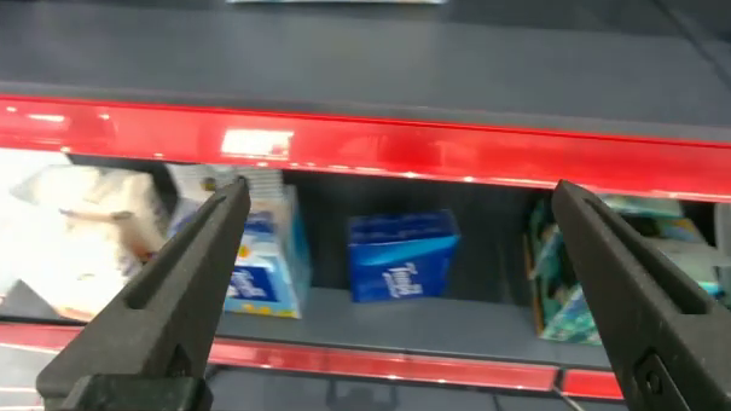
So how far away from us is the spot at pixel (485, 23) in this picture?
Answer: 36.1 centimetres
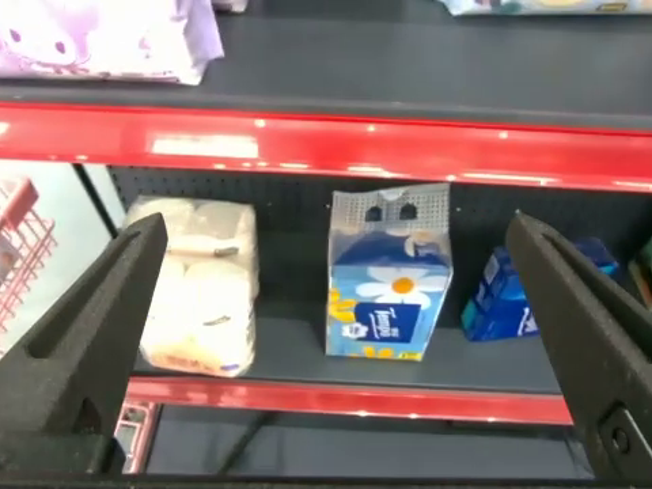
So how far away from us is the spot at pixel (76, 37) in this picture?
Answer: 27.6 centimetres
